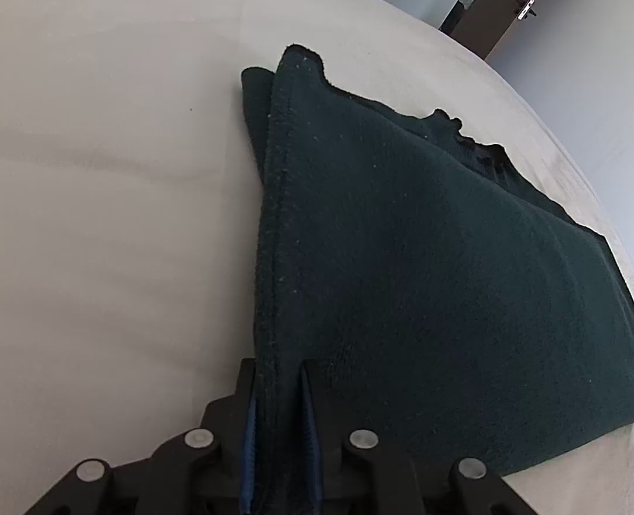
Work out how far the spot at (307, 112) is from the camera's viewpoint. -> 7.3 in from the camera.
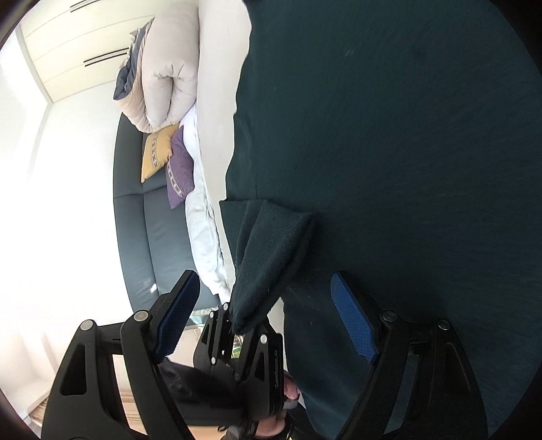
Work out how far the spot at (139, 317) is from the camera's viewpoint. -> 2.7 in from the camera.
